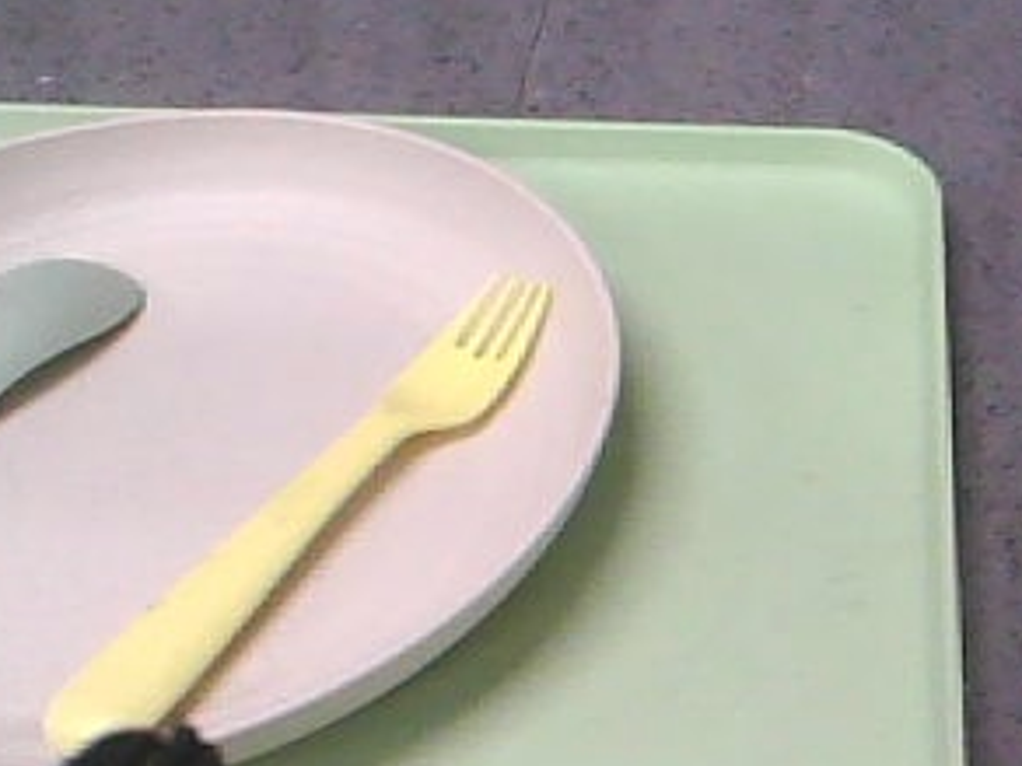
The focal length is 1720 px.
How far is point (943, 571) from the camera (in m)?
0.37
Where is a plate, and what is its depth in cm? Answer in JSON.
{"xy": [302, 250], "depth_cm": 47.0}
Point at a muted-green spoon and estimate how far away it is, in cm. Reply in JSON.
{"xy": [36, 313], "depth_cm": 42.8}
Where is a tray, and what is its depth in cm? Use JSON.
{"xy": [691, 757], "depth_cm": 33.9}
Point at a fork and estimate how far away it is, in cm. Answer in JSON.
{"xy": [463, 372], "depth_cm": 41.9}
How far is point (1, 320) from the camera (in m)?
0.42
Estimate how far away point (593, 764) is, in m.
0.34
